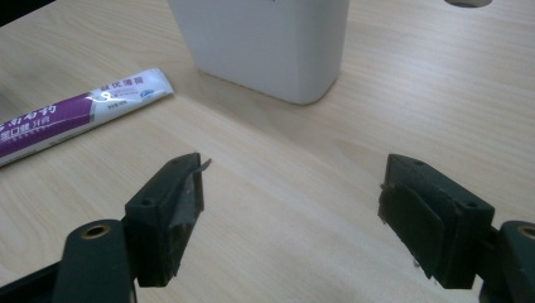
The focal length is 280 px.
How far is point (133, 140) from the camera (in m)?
0.24
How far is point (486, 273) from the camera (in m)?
0.07
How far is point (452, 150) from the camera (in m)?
0.19
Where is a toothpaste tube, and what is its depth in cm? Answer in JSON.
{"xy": [38, 129], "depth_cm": 22.9}
